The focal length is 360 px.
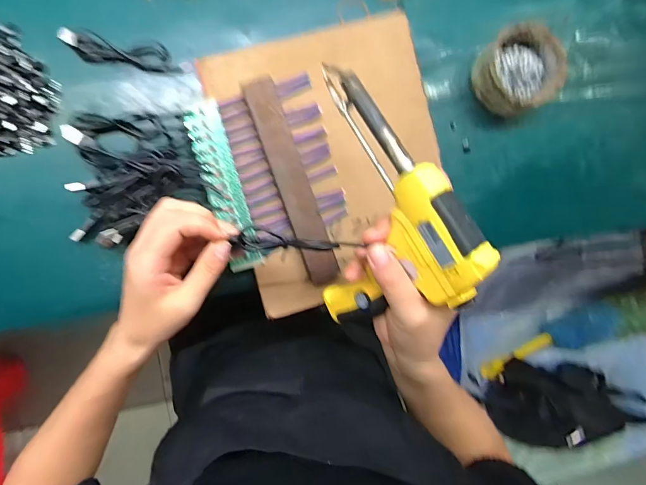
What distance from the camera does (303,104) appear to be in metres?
0.36

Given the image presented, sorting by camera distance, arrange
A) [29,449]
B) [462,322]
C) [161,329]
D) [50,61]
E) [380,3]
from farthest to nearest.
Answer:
[462,322], [380,3], [50,61], [29,449], [161,329]

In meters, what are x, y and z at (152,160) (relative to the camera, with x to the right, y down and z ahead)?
(-0.157, -0.075, 0.321)

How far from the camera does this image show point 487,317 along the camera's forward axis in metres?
0.81

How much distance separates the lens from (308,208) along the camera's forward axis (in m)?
0.34

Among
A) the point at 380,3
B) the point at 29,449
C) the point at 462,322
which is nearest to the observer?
the point at 29,449

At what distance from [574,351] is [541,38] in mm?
721

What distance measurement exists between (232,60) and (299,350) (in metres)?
0.33

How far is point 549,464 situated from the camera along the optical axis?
2.941 ft

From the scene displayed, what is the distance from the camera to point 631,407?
2.915 feet

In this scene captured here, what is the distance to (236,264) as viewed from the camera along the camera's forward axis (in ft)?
1.15

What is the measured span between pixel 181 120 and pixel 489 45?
0.34 metres

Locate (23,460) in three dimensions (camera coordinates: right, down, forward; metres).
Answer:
(-0.261, 0.190, 0.297)

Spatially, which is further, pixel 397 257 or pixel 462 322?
pixel 462 322

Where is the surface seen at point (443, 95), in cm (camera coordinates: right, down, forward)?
(13.0, -16.0, 40.8)

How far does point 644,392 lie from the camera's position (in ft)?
2.91

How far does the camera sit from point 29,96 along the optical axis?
31.9 centimetres

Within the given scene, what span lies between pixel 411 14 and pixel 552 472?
104.9cm

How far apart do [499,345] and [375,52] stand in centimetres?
68.6

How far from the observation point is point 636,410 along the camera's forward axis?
888 millimetres

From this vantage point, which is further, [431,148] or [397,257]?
[431,148]

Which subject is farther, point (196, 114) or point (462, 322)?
point (462, 322)

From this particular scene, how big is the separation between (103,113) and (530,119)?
1.477ft
